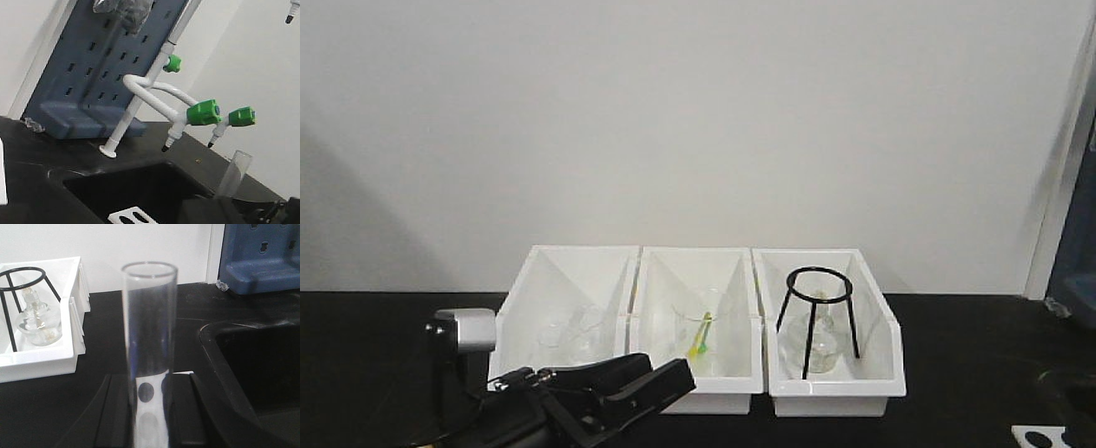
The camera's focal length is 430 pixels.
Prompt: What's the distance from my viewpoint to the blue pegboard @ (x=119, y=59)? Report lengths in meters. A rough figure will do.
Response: 1.04

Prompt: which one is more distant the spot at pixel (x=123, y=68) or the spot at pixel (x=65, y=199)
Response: spot at pixel (x=123, y=68)

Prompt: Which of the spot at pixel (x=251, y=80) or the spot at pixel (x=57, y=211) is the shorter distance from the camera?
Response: spot at pixel (x=57, y=211)

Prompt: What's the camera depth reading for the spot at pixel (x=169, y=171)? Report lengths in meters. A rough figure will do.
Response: 1.15

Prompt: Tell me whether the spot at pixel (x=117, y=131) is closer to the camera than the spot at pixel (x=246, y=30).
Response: yes

